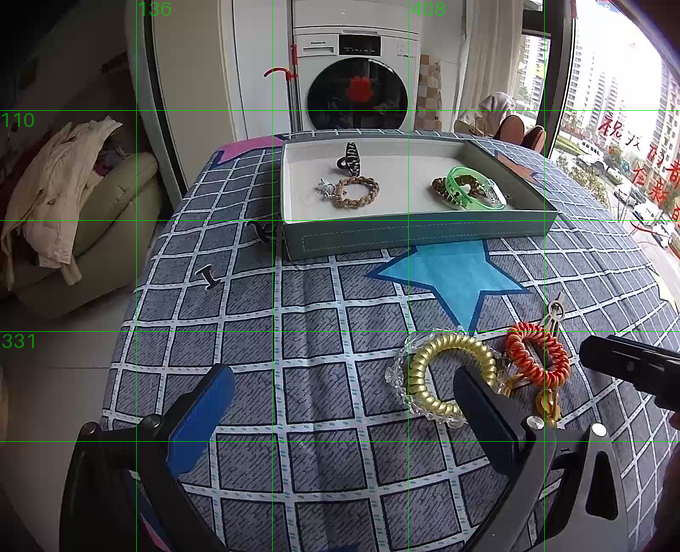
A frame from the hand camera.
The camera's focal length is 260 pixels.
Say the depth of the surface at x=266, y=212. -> 25.0cm
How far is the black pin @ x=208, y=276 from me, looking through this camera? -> 19.8cm
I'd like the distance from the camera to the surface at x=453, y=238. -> 21.4cm
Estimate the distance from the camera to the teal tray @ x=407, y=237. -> 20.4cm
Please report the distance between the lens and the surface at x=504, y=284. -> 18.7cm
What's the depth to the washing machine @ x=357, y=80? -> 92.5cm
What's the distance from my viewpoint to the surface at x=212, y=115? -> 72.1cm
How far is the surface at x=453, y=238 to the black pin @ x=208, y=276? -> 21.3cm
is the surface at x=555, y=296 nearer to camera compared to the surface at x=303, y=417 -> nope
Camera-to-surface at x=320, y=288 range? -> 18.5cm
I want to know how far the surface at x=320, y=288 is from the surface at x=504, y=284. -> 14.9cm
